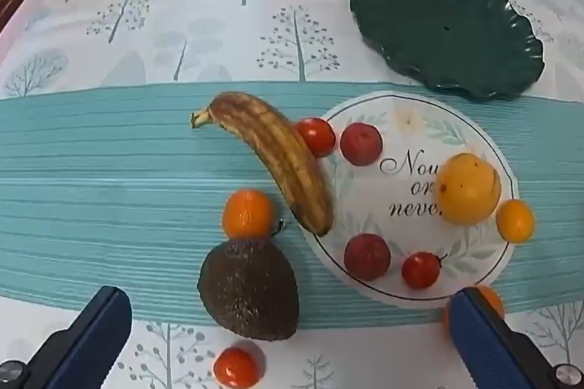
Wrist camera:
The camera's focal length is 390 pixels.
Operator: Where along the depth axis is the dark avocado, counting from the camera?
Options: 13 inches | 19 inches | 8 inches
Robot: 8 inches
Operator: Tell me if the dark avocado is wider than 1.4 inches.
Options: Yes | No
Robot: Yes
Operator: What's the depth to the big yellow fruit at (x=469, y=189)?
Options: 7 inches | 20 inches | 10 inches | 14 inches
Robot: 10 inches
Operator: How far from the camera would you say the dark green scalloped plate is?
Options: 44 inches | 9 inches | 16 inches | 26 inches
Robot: 16 inches
